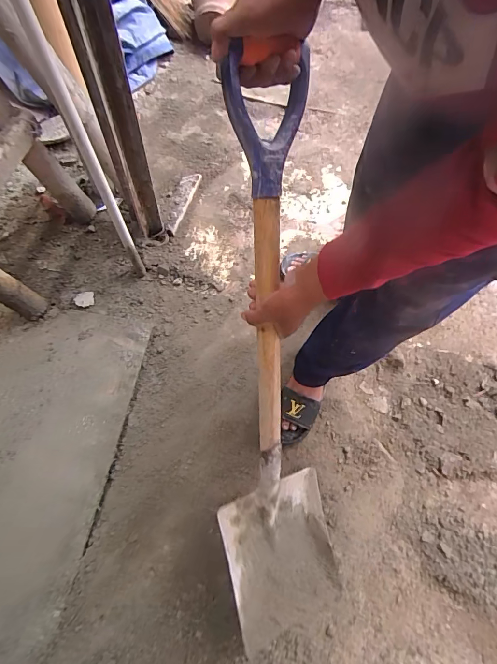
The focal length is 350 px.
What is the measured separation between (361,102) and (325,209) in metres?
0.515

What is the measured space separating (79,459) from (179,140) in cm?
106.7

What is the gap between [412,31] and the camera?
0.698 ft

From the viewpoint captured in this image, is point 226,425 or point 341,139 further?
point 341,139

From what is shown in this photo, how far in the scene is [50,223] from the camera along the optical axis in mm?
1055

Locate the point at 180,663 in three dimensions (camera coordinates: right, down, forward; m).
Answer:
(-0.139, 0.672, 0.707)

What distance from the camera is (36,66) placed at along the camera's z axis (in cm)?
68.4

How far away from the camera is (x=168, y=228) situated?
106.4cm

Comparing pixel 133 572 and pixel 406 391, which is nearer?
pixel 133 572

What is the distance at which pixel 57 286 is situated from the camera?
3.206 ft

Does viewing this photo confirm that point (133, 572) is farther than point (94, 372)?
No

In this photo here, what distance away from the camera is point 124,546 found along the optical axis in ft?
2.553

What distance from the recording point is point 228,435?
88.1cm

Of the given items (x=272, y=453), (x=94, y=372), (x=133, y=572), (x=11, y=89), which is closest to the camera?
(x=272, y=453)

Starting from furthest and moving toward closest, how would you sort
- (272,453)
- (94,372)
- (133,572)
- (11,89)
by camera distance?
(11,89)
(94,372)
(133,572)
(272,453)

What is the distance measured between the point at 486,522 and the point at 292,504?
49.9cm

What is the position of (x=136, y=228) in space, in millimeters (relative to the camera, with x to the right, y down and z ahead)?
(-336, -311, 1050)

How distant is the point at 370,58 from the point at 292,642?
1.891m

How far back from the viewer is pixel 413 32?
212mm

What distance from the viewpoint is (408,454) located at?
3.016 ft

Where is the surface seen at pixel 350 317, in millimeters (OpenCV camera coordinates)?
(205, -28, 720)

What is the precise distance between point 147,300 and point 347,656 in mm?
945

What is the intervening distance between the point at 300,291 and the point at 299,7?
29.8 centimetres
